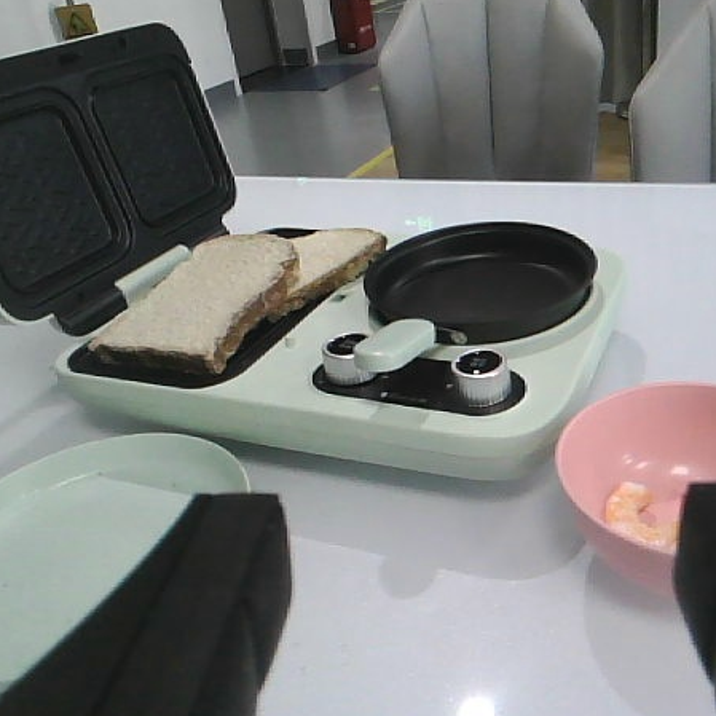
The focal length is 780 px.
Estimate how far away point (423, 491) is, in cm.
46.8
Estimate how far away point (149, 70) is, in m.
0.629
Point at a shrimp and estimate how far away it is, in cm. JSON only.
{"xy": [625, 504], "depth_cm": 41.3}
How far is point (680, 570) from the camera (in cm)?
10.1
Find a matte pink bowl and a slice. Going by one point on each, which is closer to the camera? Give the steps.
Matte pink bowl: at (665, 437), depth ≈ 43.3 cm
Slice: at (190, 324), depth ≈ 51.7 cm
Comparison: 43.3 < 51.7
Closer to the camera: matte pink bowl
